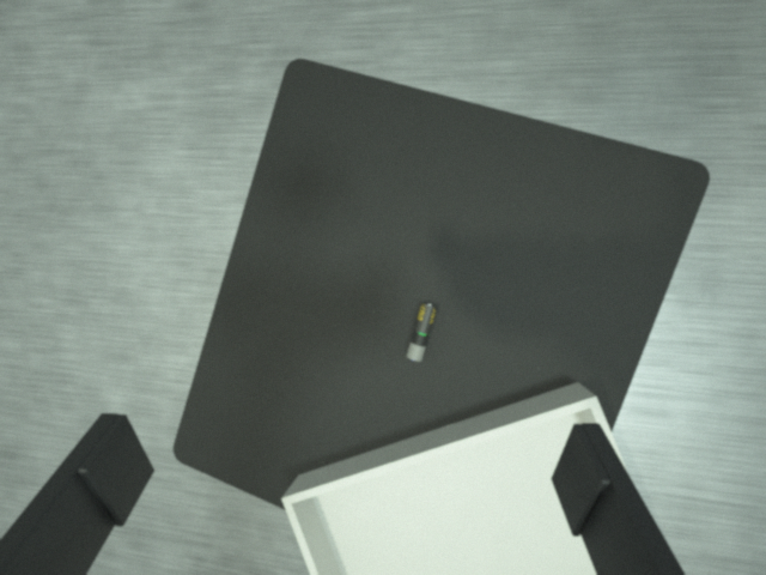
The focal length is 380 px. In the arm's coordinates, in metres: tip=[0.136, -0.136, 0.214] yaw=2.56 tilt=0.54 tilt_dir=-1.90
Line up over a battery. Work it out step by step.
Battery: pixel (421, 332)
Spot straight below the gripper: (417, 326)
Gap right in the image ≈ 0.004 m
Gap up in the image ≈ -0.004 m
Image right, in the arm's axes = (cos(yaw), sin(yaw)) = (cos(2.56), sin(2.56)) = (-0.836, 0.549)
Image up, in the arm's axes = (-sin(yaw), cos(yaw)) = (-0.549, -0.836)
Move = gap right × image right + gap up × image up = 0.004 × (-0.836, 0.549) + (-0.004) × (-0.549, -0.836) = (-0.001, 0.006) m
New position = tip + move = (0.136, -0.136) + (-0.001, 0.006) = (0.135, -0.130) m
Length of the move = √((-0.001)² + 0.006²) = 0.006 m
Lined up to begin with (within 0.02 m)? 0.006 < 0.02, so yes
